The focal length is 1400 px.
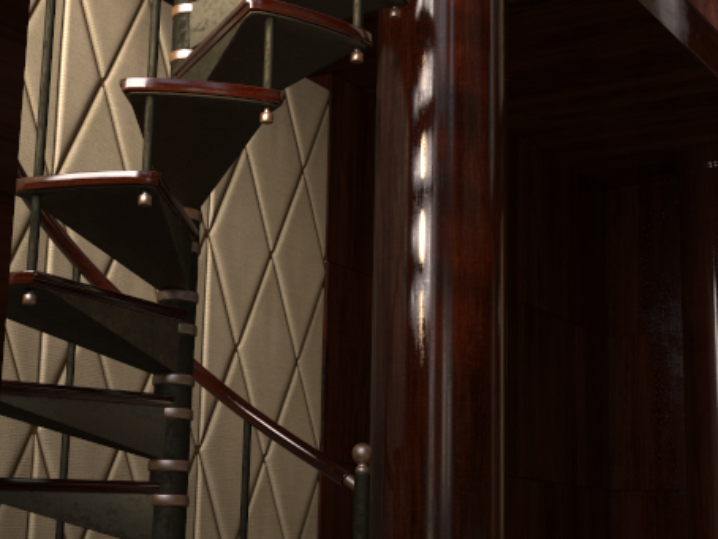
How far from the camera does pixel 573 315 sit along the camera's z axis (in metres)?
5.31

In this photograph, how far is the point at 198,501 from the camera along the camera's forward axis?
3.68 m

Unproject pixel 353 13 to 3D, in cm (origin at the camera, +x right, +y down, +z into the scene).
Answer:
(-1, -49, 266)

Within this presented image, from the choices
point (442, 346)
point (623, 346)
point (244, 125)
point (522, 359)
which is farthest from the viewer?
point (623, 346)

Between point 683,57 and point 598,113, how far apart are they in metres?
0.57

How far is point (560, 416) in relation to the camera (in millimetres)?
5131

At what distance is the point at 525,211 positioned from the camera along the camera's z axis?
16.5ft

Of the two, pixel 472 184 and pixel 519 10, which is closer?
pixel 472 184

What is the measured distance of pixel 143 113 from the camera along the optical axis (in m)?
2.50

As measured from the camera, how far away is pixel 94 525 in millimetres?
2675

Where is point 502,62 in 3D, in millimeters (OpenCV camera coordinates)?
(334, -484, 3276)

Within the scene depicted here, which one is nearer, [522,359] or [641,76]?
[641,76]

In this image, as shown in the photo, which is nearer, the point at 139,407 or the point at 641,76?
the point at 139,407

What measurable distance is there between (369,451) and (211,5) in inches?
39.1

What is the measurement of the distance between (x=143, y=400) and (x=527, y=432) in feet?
7.94

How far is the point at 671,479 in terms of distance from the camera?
535 centimetres

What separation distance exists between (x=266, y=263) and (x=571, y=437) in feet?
5.55

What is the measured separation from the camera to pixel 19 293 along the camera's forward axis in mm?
2471

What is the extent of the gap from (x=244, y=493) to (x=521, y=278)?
2.05 metres

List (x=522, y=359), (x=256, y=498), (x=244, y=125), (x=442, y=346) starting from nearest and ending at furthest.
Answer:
(x=244, y=125) → (x=442, y=346) → (x=256, y=498) → (x=522, y=359)

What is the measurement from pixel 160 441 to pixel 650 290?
323 cm

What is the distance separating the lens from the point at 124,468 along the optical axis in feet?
11.3

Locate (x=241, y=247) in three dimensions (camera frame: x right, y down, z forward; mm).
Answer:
(-331, -62, 3937)
